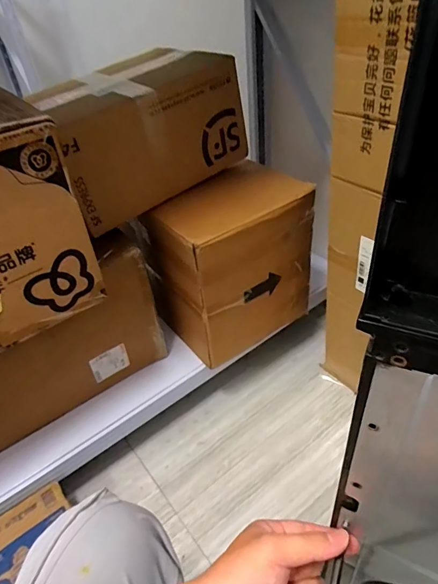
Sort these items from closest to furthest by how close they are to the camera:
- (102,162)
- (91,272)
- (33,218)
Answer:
1. (33,218)
2. (91,272)
3. (102,162)

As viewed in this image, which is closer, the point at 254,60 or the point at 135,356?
the point at 135,356

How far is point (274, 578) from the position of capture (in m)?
0.295

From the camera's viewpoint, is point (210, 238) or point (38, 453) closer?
point (210, 238)

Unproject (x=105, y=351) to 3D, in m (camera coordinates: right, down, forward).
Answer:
(-0.243, 0.128, 0.875)

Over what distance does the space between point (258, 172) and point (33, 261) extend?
523 millimetres

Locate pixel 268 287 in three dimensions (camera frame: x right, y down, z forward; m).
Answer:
(0.110, -0.009, 0.912)

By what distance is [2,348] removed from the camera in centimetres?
62.3

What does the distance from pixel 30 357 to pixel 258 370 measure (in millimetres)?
591

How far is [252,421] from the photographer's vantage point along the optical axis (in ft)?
3.308

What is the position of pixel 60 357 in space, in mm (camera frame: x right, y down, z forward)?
(-316, 131, 817)

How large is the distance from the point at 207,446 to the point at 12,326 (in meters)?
0.557

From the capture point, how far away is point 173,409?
41.00 inches

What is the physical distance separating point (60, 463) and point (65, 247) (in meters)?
0.479

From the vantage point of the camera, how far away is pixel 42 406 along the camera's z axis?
2.827 ft

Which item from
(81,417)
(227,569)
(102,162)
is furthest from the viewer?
(81,417)

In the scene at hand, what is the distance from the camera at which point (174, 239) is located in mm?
796

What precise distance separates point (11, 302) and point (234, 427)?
2.036ft

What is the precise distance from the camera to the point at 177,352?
1012 millimetres

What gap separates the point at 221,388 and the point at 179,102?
70.5cm

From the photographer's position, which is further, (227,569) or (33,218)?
(33,218)

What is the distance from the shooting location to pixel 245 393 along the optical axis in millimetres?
1074

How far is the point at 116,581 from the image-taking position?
0.362 meters
